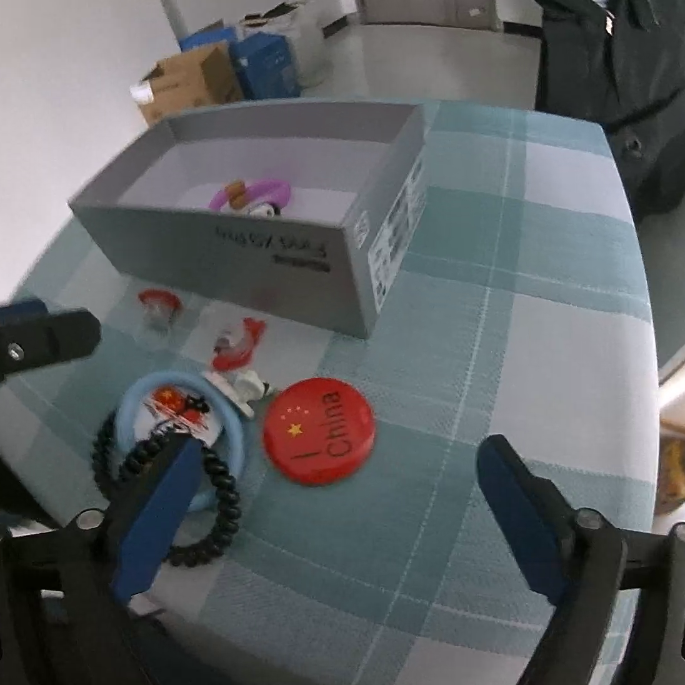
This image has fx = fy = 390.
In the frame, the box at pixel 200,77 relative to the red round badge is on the left.
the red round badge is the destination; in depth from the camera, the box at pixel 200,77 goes closer
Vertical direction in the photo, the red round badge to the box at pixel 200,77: up.
